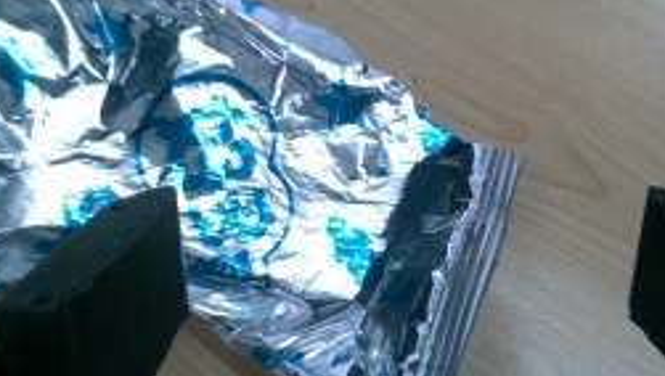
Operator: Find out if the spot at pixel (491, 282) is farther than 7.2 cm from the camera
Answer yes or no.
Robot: yes
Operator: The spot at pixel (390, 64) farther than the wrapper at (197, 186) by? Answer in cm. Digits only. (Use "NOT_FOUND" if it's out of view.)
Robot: 3
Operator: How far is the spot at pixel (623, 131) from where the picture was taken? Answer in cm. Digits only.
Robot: 16
